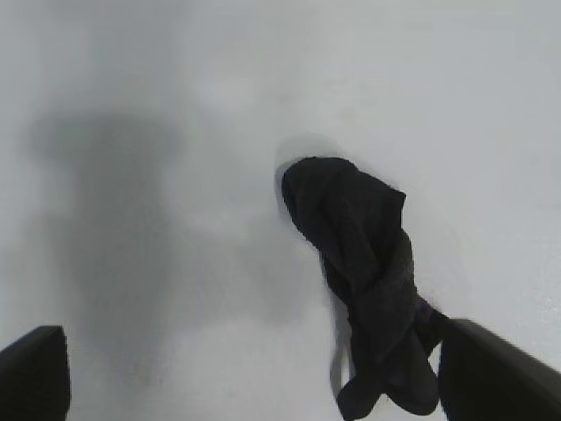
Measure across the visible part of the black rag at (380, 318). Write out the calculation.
True size ≈ 12.8 cm
Endpoints: (338, 158), (405, 409)
Size in pixels = √((405 − 338)² + (409 − 158)²) = 260 px
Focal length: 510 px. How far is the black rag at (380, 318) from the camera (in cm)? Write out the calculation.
Depth = focal length × true size ÷ size in pixels = 510 × 12.8 ÷ 260 = 25.1 cm
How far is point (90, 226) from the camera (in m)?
0.319
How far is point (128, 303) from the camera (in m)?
0.309
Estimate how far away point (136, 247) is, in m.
0.311
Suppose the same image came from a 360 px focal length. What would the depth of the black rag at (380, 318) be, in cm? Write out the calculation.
Depth = focal length × true size ÷ size in pixels = 360 × 12.8 ÷ 260 = 17.7 cm
